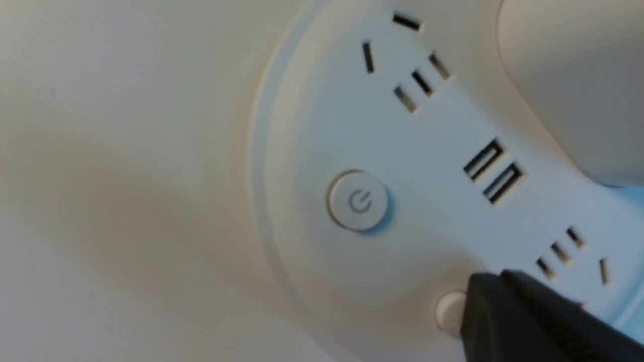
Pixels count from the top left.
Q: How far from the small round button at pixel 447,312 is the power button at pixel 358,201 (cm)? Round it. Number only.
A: 4
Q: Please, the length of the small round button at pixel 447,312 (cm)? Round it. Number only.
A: 1
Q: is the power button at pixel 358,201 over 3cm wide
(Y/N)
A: N
